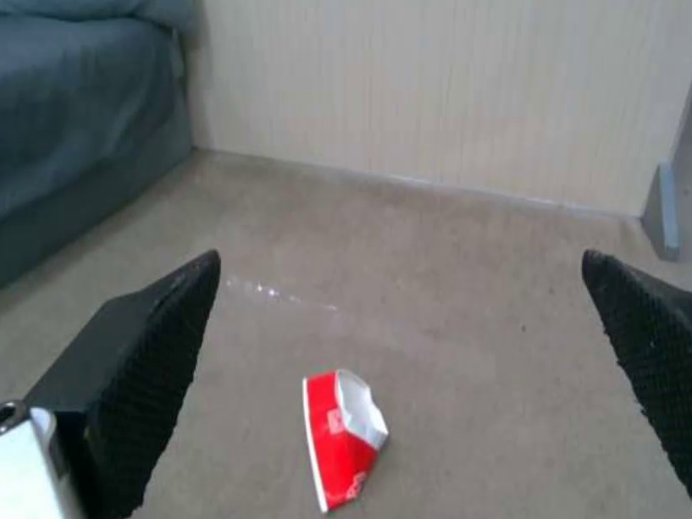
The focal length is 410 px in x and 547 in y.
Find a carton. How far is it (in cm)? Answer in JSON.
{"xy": [342, 437], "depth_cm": 53.2}
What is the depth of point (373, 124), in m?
1.070
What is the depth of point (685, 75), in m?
0.813
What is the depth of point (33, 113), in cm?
75.4
